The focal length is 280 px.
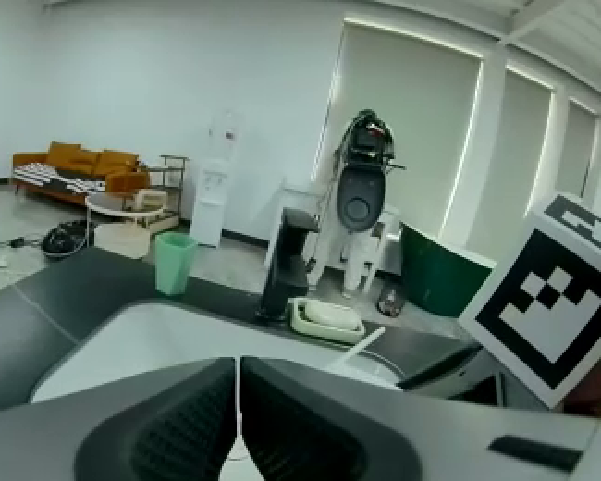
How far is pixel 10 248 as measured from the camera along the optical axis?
4.893ft

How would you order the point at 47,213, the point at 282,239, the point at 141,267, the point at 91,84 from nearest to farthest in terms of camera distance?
the point at 282,239 < the point at 141,267 < the point at 47,213 < the point at 91,84

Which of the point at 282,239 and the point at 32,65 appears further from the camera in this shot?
the point at 32,65

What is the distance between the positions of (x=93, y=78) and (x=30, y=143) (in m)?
1.508

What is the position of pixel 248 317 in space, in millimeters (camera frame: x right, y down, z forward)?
(-83, 129, 453)

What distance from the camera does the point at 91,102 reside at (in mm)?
2705

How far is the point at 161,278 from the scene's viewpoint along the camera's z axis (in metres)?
0.425

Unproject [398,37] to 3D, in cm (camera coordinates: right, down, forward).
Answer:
(116.8, -217.6, 265.6)

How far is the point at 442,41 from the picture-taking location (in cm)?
260.6

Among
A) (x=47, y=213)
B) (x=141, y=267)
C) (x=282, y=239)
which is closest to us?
(x=282, y=239)

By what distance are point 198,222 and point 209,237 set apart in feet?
0.634

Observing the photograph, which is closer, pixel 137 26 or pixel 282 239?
pixel 282 239

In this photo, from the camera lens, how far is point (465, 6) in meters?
2.236

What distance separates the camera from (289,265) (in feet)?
1.295

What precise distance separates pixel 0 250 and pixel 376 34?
13.646 ft

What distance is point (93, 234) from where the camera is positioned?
1.950 metres

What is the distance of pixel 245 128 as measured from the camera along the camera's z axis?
2859 mm

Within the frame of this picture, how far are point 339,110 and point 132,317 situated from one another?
2995 mm

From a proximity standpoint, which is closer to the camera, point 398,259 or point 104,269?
point 104,269

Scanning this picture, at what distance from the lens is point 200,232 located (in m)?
2.674

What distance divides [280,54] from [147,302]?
3065mm

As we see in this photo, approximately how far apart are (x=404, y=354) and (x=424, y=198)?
3.002m

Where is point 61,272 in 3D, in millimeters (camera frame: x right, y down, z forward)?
(-405, 64, 373)
